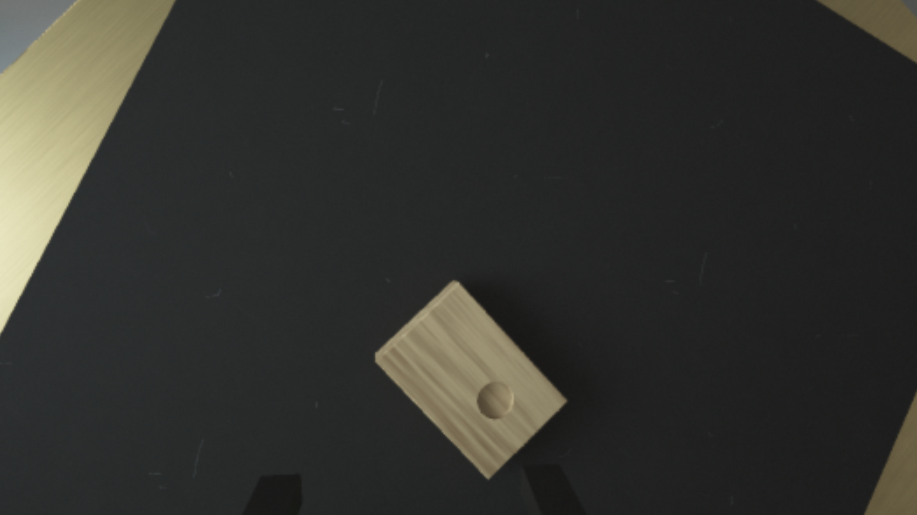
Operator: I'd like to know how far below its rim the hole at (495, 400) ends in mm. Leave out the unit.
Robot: 3
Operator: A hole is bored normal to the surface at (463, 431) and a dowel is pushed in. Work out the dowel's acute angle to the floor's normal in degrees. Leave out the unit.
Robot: 0
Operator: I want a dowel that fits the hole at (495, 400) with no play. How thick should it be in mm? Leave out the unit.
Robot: 17
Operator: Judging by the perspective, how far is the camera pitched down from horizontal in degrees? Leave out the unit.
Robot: 79
